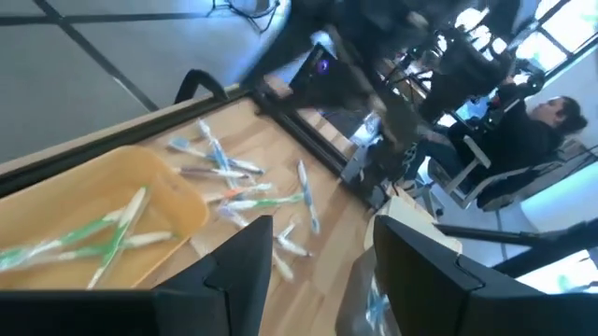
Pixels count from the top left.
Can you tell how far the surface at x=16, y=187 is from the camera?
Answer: Its depth is about 35 cm.
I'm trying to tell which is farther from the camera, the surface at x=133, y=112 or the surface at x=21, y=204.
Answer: The surface at x=133, y=112 is more distant.
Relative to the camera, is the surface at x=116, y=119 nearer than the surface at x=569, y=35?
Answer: yes
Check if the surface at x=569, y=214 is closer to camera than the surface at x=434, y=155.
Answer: no
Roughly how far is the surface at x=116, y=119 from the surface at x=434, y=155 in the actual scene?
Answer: Roughly 209 cm in a straight line.
